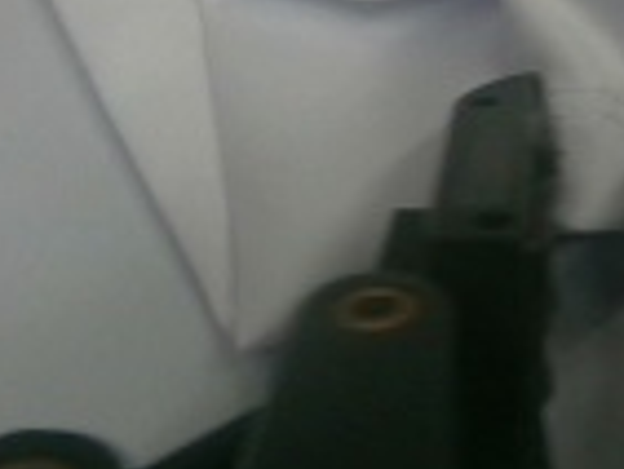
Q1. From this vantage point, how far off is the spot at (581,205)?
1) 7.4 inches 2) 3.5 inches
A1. 2) 3.5 inches

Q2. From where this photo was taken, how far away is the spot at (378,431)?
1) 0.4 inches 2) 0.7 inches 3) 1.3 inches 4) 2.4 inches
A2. 4) 2.4 inches

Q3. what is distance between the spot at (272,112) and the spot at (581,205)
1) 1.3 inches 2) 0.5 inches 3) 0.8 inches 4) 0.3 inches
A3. 1) 1.3 inches

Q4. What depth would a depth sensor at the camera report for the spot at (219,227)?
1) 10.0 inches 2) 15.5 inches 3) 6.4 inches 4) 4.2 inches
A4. 4) 4.2 inches

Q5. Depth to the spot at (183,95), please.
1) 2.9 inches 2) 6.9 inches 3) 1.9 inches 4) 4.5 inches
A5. 4) 4.5 inches

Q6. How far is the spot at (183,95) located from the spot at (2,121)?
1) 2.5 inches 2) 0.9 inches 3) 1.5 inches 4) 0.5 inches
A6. 2) 0.9 inches

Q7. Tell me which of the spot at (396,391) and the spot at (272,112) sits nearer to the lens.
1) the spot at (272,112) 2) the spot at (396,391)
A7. 2) the spot at (396,391)

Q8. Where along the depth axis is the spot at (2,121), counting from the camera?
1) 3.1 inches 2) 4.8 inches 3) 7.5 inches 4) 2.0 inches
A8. 2) 4.8 inches

